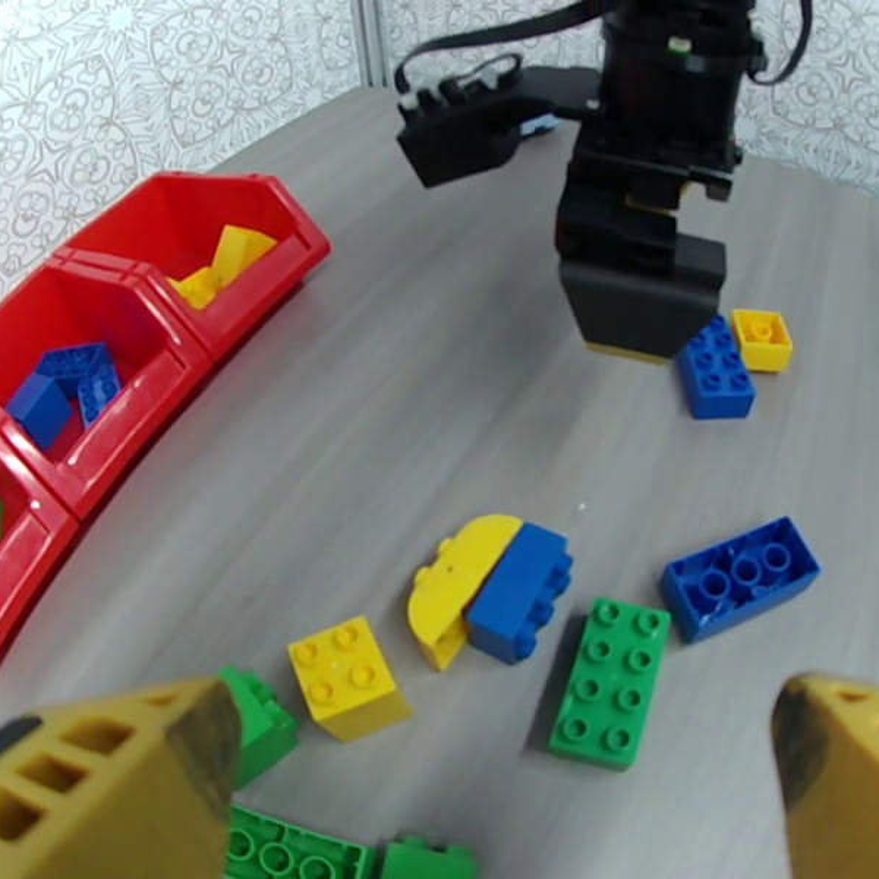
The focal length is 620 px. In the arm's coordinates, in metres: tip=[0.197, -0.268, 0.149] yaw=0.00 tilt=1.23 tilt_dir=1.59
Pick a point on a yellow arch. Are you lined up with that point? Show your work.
Yellow arch: at (456, 586)
Where the gripper would land if it went straight down: (517, 817)
Gap right in the image ~ -0.020 m
Gap up in the image ~ 0.085 m
Image right, in the arm's axes = (cos(yaw), sin(yaw)) = (cos(0.00), sin(0.00)) = (1.000, 0.000)
Image up, in the arm's axes = (-sin(yaw), cos(yaw)) = (0.000, 1.000)
Move = gap right * image right + gap up * image up = -0.020 * (1.000, 0.000) + 0.085 * (0.000, 1.000) = (-0.020, 0.085) m
New position = tip + move = (0.197, -0.268) + (-0.020, 0.085) = (0.177, -0.183) m
Length of the move = sqrt((-0.020)**2 + 0.085**2) = 0.087 m
Lined up (within 0.02 m)? 0.087 >= 0.02, so no
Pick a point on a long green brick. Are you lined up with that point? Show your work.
Long green brick: at (611, 683)
Where the gripper would land if it went straight down: (517, 817)
Gap right in the image ~ 0.036 m
Gap up in the image ~ 0.048 m
Image right, in the arm's axes = (cos(yaw), sin(yaw)) = (cos(0.00), sin(0.00)) = (1.000, 0.000)
Image up, in the arm's axes = (-sin(yaw), cos(yaw)) = (0.000, 1.000)
Move = gap right * image right + gap up * image up = 0.036 * (1.000, 0.000) + 0.048 * (0.000, 1.000) = (0.036, 0.048) m
New position = tip + move = (0.197, -0.268) + (0.036, 0.048) = (0.233, -0.220) m
Length of the move = sqrt(0.036**2 + 0.048**2) = 0.060 m
Lined up (within 0.02 m)? 0.060 >= 0.02, so no
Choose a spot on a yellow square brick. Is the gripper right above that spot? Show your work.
Yellow square brick: at (347, 674)
Where the gripper would land if it went straight down: (517, 817)
Gap right in the image ~ -0.057 m
Gap up in the image ~ 0.046 m
Image right, in the arm's axes = (cos(yaw), sin(yaw)) = (cos(0.00), sin(0.00)) = (1.000, 0.000)
Image up, in the arm's axes = (-sin(yaw), cos(yaw)) = (0.000, 1.000)
Move = gap right * image right + gap up * image up = -0.057 * (1.000, 0.000) + 0.046 * (0.000, 1.000) = (-0.057, 0.046) m
New position = tip + move = (0.197, -0.268) + (-0.057, 0.046) = (0.140, -0.222) m
Length of the move = sqrt((-0.057)**2 + 0.046**2) = 0.073 m
Lined up (within 0.02 m)? 0.073 >= 0.02, so no
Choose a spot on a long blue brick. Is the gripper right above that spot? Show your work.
Long blue brick: at (740, 575)
Where the gripper would land if it went straight down: (517, 817)
Gap right in the image ~ 0.098 m
Gap up in the image ~ 0.093 m
Image right, in the arm's axes = (cos(yaw), sin(yaw)) = (cos(0.00), sin(0.00)) = (1.000, 0.000)
Image up, in the arm's axes = (-sin(yaw), cos(yaw)) = (0.000, 1.000)
Move = gap right * image right + gap up * image up = 0.098 * (1.000, 0.000) + 0.093 * (0.000, 1.000) = (0.098, 0.093) m
New position = tip + move = (0.197, -0.268) + (0.098, 0.093) = (0.295, -0.175) m
Length of the move = sqrt(0.098**2 + 0.093**2) = 0.135 m
Lined up (within 0.02 m)? 0.135 >= 0.02, so no
